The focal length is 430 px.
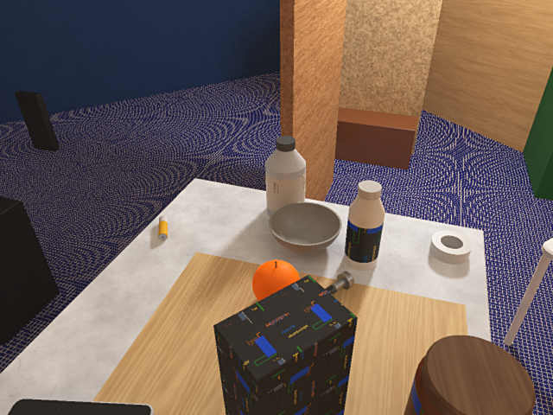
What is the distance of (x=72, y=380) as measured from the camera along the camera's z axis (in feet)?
1.548

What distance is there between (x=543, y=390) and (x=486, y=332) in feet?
3.990

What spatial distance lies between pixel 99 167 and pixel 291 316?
2.702 m

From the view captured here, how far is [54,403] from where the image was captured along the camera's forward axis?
1.440ft

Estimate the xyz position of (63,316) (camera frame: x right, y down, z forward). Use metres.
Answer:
(-0.273, 0.140, 0.547)

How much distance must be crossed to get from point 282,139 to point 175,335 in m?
0.327

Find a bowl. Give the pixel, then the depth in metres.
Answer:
[305, 226], 0.690 metres

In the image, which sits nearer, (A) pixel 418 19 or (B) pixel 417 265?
(B) pixel 417 265

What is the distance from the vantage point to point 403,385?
0.461 metres

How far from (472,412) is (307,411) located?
13.2 centimetres

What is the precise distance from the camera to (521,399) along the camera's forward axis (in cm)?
29.4

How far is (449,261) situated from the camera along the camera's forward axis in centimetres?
62.0

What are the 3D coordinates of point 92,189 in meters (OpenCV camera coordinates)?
(-1.086, -0.105, 2.531)

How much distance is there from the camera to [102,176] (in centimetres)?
265.6

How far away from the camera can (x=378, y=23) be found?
248.7cm

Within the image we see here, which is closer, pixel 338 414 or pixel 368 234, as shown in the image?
pixel 338 414

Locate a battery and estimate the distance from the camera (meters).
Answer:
(162, 227), 0.678 meters

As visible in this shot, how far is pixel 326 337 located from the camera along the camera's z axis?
0.320 metres

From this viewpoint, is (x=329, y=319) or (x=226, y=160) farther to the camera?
(x=226, y=160)

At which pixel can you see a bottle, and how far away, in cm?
[284,175], 66.3 cm
